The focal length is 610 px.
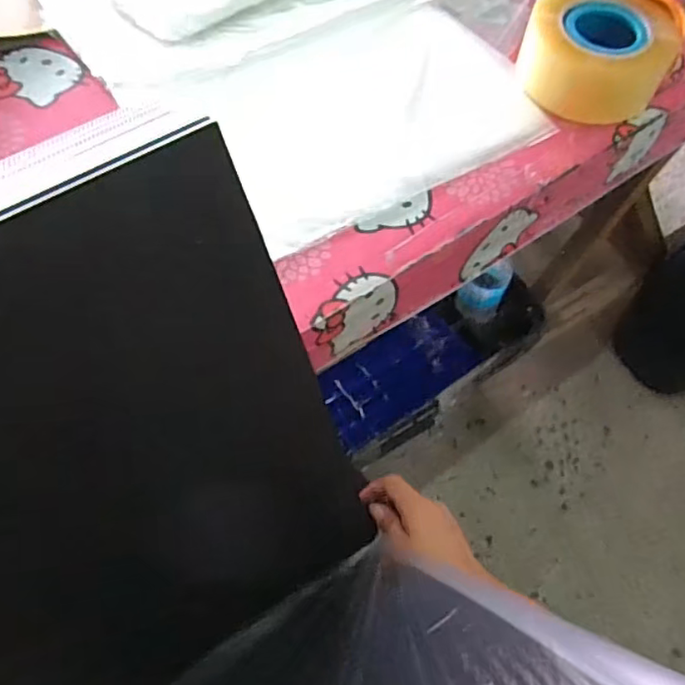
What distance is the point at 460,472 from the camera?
1232 mm

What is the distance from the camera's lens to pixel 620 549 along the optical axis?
1.178 m

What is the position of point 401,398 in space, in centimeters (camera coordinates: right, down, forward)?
(9.9, 9.4, 99.7)

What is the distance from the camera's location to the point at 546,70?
53.5 cm

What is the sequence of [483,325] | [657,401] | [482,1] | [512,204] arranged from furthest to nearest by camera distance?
1. [657,401]
2. [483,325]
3. [482,1]
4. [512,204]

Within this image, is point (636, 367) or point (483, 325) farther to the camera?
point (636, 367)

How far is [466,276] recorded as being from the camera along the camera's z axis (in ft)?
1.743

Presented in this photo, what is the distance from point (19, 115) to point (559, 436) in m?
1.122

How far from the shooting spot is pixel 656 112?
1.789 feet

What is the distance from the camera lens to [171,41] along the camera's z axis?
549 mm

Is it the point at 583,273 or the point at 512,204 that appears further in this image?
the point at 583,273

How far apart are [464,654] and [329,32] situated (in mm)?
535

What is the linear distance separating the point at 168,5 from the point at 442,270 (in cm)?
35.8

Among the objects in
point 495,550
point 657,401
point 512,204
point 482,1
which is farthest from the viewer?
point 657,401

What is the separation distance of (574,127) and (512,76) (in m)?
0.077

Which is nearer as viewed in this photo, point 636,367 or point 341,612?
point 341,612

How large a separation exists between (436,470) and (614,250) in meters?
0.570

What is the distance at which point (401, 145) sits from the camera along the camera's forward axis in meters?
0.514

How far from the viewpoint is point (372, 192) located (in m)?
0.491

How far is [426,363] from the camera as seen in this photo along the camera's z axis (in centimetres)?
101.5

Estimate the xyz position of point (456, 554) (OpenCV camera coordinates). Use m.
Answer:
(0.087, 0.160, 0.453)

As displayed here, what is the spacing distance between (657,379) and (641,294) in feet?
0.626

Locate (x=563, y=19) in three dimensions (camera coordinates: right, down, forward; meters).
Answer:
(0.191, -0.278, 0.526)
